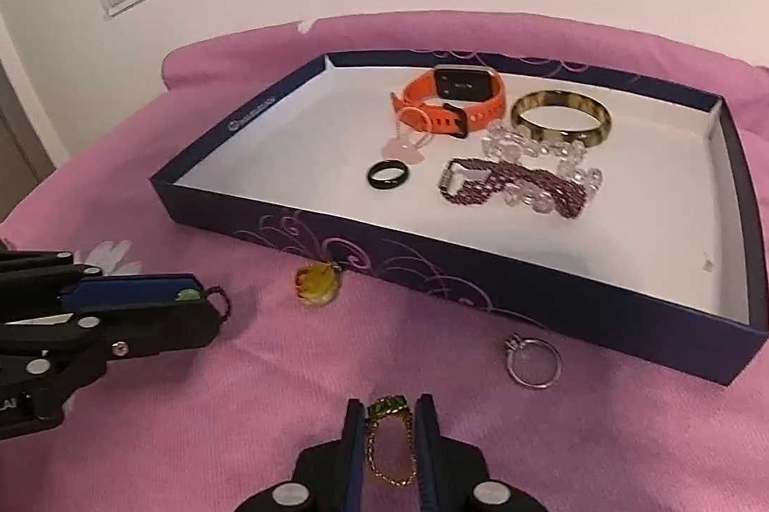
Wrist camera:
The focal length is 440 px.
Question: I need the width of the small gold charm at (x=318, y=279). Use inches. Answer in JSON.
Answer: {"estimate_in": 0.7}

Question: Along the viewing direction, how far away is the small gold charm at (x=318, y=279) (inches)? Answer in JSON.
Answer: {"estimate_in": 6.9}

